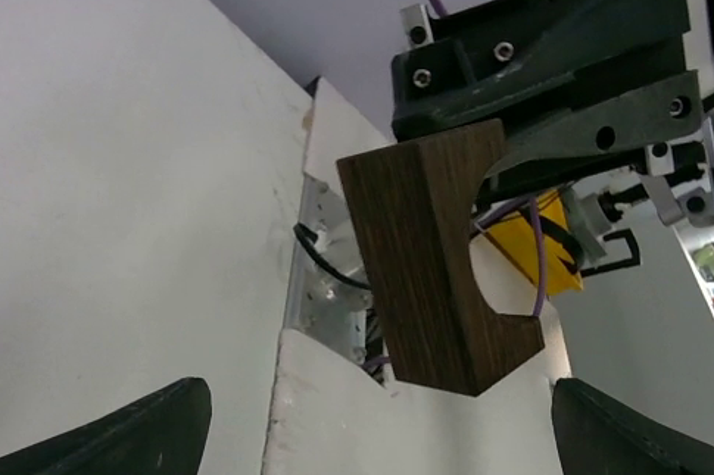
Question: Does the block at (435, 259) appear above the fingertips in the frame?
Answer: Yes.

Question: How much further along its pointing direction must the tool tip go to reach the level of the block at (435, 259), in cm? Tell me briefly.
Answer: 3 cm in the pointing direction.

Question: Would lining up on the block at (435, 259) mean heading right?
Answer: Yes

